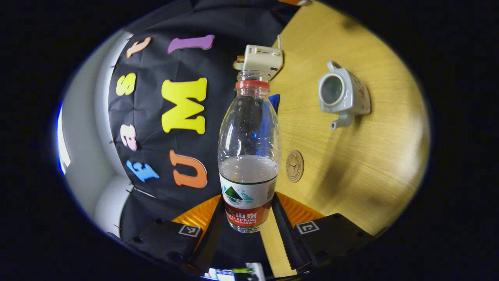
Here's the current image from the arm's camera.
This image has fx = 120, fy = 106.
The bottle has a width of 5 centimetres.
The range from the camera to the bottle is 10 centimetres.
